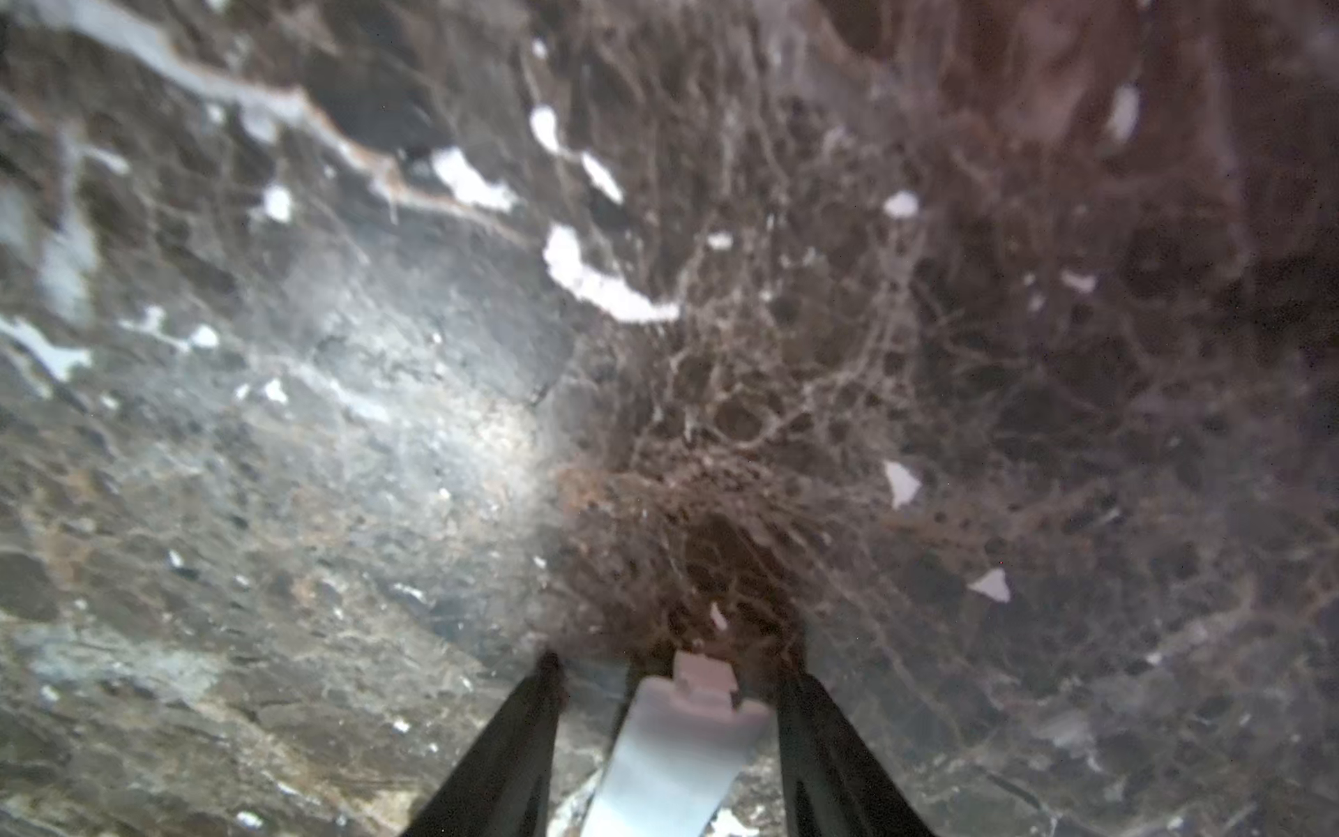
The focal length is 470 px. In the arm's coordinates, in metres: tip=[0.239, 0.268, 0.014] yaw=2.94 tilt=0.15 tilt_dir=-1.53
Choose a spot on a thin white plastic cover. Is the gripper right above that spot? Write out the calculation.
Thin white plastic cover: at (685, 742)
Going straight down, the gripper lands at: (658, 702)
Gap right in the picture ≈ 0.006 m
Gap up in the picture ≈ 0.000 m
Picture right, in the arm's axes = (cos(yaw), sin(yaw)) = (cos(2.94), sin(2.94)) = (-0.980, 0.200)
Picture up, in the arm's axes = (-sin(yaw), cos(yaw)) = (-0.200, -0.980)
Move = gap right × picture right + gap up × picture up = 0.006 × (-0.980, 0.200) + 0.000 × (-0.200, -0.980) = (-0.006, 0.001) m
Target = tip + move = (0.239, 0.268) + (-0.006, 0.001) = (0.233, 0.269) m
Length of the move = √((-0.006)² + 0.001²) = 0.006 m
Lined up (within 0.02 m)? 0.006 < 0.02, so yes
